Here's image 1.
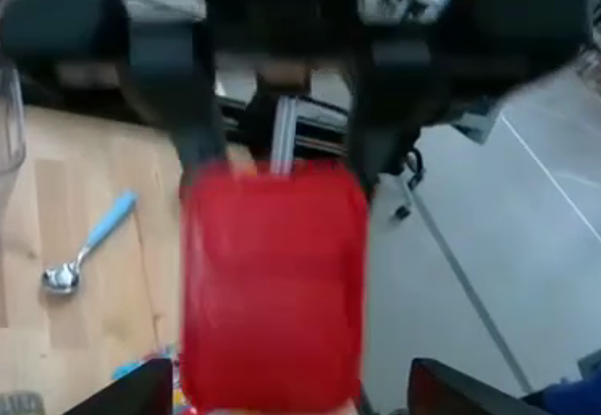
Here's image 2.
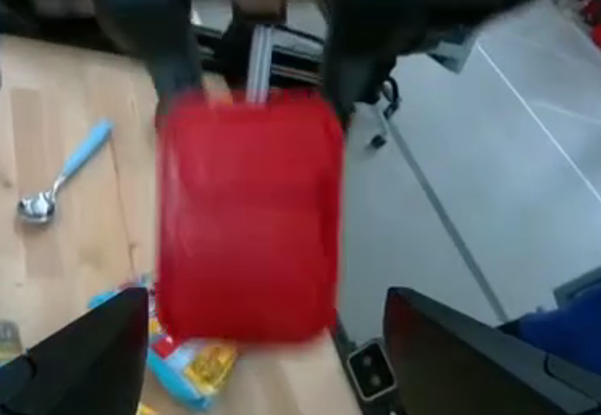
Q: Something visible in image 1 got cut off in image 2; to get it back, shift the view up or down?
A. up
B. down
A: A
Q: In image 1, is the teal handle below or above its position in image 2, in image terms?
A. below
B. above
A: A
